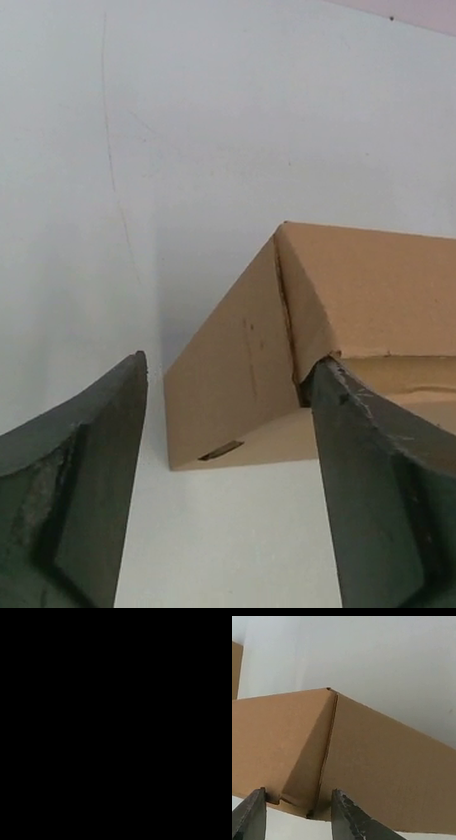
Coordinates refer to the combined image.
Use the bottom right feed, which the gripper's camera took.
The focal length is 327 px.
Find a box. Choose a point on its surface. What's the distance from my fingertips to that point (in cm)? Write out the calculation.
Where the fingertips would meet: pixel (299, 795), depth ≈ 14.9 cm
Box: pixel (240, 743), depth ≈ 18.9 cm
Ahead = object depth − fingertip depth = 18.9 − 14.9 = 4.0 cm
Right of the fingertips ≈ -3.4 cm
Down from the fingertips ≈ -2.5 cm
Total distance = √(ahead² + right² + down²) = √(4.0² + (-3.4)² + (-2.5)²) = 5.8 cm
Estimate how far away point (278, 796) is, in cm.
14.3
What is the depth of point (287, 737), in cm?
15.8
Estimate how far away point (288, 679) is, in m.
0.504
